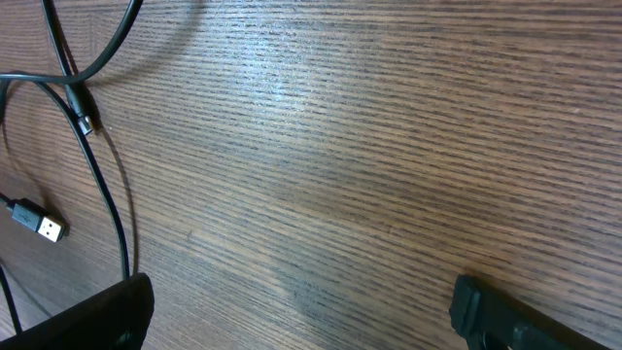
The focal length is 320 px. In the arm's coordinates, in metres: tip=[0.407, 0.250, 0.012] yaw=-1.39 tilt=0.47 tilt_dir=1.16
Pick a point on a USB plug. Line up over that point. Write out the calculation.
USB plug: pixel (31, 215)
Going straight down, the gripper lands at: (331, 260)
Offset right in the image: about -0.183 m
Offset up in the image: about -0.005 m, after correcting for the viewing angle (in raw pixels, the point is above the landing spot)
Image right, in the arm's axes = (cos(yaw), sin(yaw)) = (cos(-1.39), sin(-1.39)) = (0.180, -0.984)
Image up, in the arm's axes = (-sin(yaw), cos(yaw)) = (0.984, 0.180)
Move = offset right * image right + offset up * image up = -0.183 * (0.180, -0.984) + (-0.005) * (0.984, 0.180) = (-0.038, 0.179) m
Target = tip + move = (0.407, 0.250) + (-0.038, 0.179) = (0.369, 0.429) m
Distance to move = sqrt((-0.038)^2 + 0.179^2) = 0.183 m
Lined up to begin with (within 0.02 m)? 0.183 >= 0.02, so no
